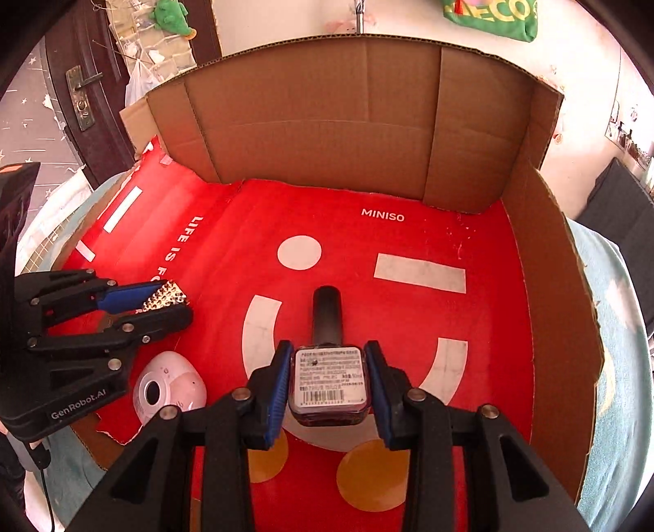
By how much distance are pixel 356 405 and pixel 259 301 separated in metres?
0.09

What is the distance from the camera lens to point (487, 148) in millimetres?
134

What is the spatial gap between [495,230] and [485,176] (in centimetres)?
4.2

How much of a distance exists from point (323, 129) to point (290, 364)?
0.17 metres

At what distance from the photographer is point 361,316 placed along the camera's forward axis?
0.15 metres

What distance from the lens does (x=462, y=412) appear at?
0.07 m

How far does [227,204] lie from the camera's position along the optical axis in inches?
8.39

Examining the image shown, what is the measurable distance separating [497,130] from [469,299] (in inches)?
4.79

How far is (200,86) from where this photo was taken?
14.7 centimetres

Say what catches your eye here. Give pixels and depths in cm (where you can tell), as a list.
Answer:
- pink round case (170, 389): 10.2 cm
- dark nail polish bottle (329, 379): 10.0 cm
- teal cloth (613, 368)

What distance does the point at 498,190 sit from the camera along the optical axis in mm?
157

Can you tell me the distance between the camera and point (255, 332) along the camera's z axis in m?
0.14

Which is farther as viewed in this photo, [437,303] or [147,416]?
[437,303]

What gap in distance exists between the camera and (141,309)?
138 millimetres

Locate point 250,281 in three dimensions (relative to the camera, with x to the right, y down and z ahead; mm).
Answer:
(-53, -2, 167)

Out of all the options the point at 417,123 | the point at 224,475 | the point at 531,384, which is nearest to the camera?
the point at 224,475

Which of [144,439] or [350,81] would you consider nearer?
[144,439]

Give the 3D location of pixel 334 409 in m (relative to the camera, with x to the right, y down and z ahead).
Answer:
(0.003, 0.051, 0.092)
